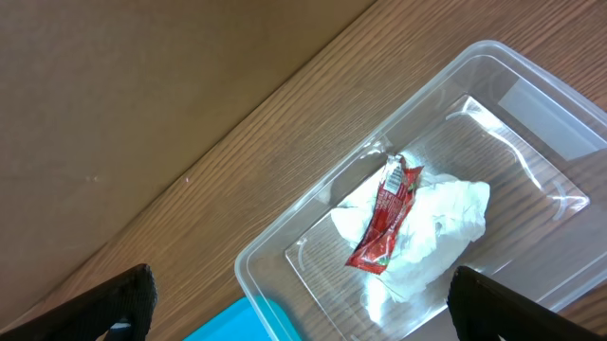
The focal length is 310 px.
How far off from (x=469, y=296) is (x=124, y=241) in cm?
53.2

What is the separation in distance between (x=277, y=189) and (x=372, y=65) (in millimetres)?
200

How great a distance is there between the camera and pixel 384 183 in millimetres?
330

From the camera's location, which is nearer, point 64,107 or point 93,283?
point 64,107

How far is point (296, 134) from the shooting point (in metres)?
0.409

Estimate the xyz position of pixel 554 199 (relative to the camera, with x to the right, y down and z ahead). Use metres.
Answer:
(0.250, 0.030, 0.300)

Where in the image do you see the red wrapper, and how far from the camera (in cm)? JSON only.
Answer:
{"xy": [385, 218], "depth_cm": 32.7}

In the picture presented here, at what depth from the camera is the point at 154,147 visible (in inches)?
14.86

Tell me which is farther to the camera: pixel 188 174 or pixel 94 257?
pixel 94 257

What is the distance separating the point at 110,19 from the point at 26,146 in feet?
0.476

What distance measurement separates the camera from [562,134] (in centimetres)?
26.0

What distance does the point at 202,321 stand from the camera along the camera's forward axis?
1.402 feet

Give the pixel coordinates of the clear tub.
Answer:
(531, 70)

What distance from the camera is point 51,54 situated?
0.222 metres

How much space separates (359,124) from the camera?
0.382m

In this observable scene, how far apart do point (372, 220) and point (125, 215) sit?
37.1cm

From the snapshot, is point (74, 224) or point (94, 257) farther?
point (94, 257)

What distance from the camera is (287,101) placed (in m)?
0.418

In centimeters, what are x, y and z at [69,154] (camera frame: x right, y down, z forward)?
(-23.5, -1.5, 31.0)
